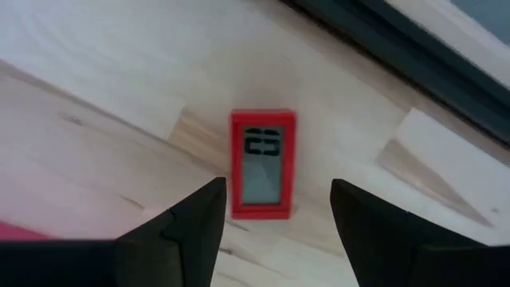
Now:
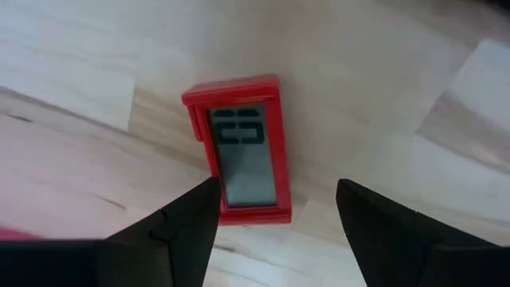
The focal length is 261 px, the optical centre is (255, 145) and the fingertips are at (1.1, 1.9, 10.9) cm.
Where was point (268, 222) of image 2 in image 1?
[271, 218]
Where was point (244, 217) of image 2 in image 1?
[253, 213]
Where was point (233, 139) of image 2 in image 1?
[257, 151]
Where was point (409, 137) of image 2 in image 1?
[369, 165]
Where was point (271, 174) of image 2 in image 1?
[279, 180]
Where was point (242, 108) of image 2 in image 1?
[268, 129]
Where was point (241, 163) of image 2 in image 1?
[259, 169]
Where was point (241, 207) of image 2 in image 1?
[252, 205]
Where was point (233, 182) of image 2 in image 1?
[250, 184]
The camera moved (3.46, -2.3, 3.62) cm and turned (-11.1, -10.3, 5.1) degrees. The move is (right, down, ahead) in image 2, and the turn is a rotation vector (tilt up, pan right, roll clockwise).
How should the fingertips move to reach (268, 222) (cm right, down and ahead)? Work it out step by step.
Same point in image 1: (271, 218)
Lens distortion: small
Without the rotation = (271, 218) rotated by (11.1, 10.3, -5.1) degrees = (322, 163)
Parallax in y = 163 - 222 = -59 px
Pixels from centre = 163 - 145 = 18 px
Depth = (focal length × move down - pixels from centre × move ahead) / parallax = (261 × (-2.3) - 18 × 3.62) / (-59) = (-600.3 - 65.16) / (-59) = -665.46 / (-59) = 11.3 cm
Right of the camera = (x - centre x) × depth / focal length = (268 - 255) × 11.3 / 261 = 0.6 cm
Down from the camera = (y - centre y) × depth / focal length = (222 - 145) × 11.3 / 261 = 3.3 cm
From the fingertips = (right, down, depth) - fingertips = (0.6, 3.3, 11.3) - (1.1, 1.9, 10.9) = (-0.5, 1.4, 0.4) cm
Would closing now pinch that exact spot? maybe
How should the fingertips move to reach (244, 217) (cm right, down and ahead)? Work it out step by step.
Same point in image 1: (253, 213)
Lens distortion: small
Without the rotation = (253, 213) rotated by (11.1, 10.3, -5.1) degrees = (304, 159)
Parallax in x = 304 - 244 = 60 px
Pixels from centre = 304 - 255 = 49 px
Depth = (focal length × move right - pixels from centre × move ahead) / parallax = (261 × 3.46 - 49 × 3.62) / 60 = (903.06 - 177.38) / 60 = 725.68 / 60 = 12.1 cm
Right of the camera = (x - centre x) × depth / focal length = (244 - 255) × 12.1 / 261 = -0.5 cm
Down from the camera = (y - centre y) × depth / focal length = (217 - 145) × 12.1 / 261 = 3.3 cm
From the fingertips = (right, down, depth) - fingertips = (-0.5, 3.3, 12.1) - (1.1, 1.9, 10.9) = (-1.6, 1.4, 1.2) cm
Would closing now pinch that exact spot? no
